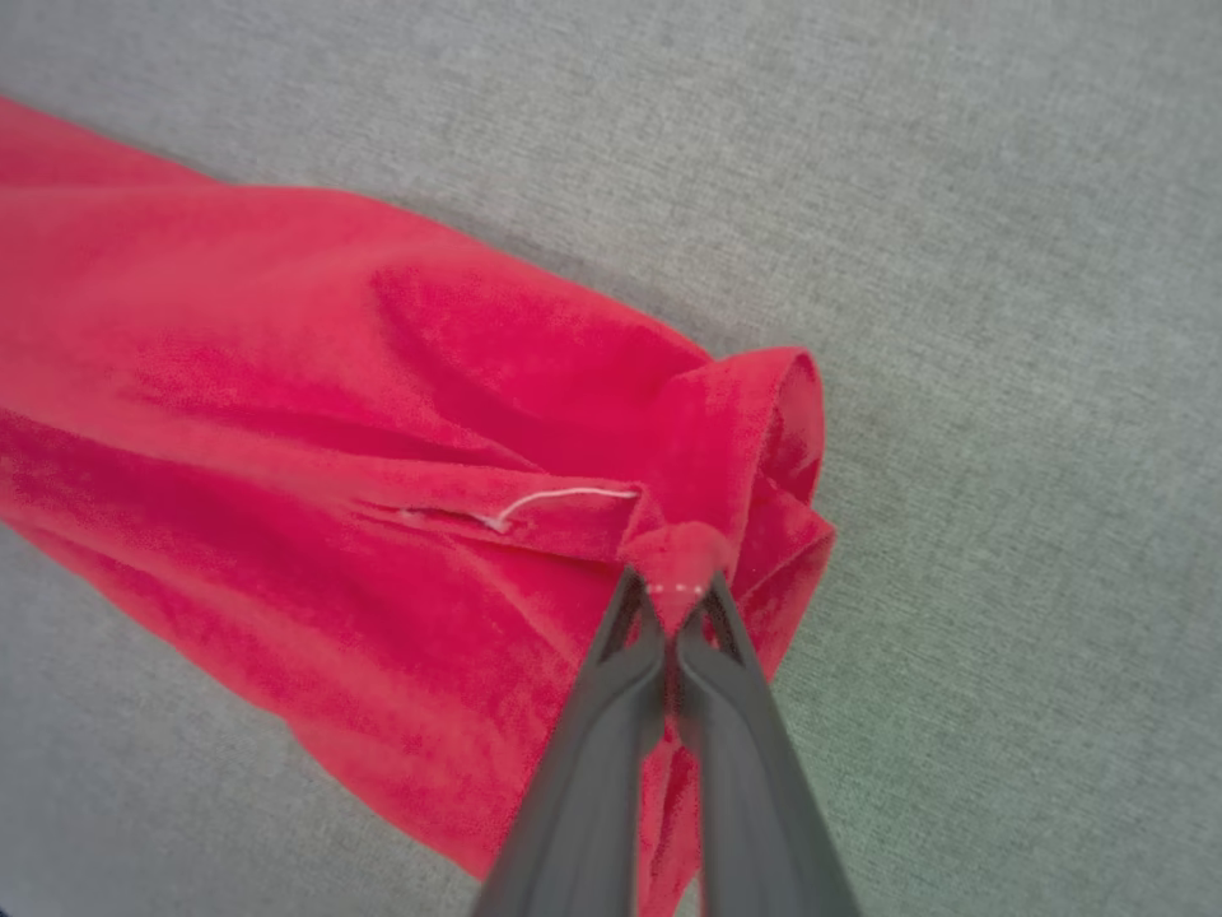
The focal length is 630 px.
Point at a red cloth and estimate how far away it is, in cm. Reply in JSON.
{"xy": [242, 383], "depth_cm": 14.5}
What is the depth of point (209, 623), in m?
0.159
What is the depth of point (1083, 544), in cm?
14.3
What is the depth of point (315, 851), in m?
0.167
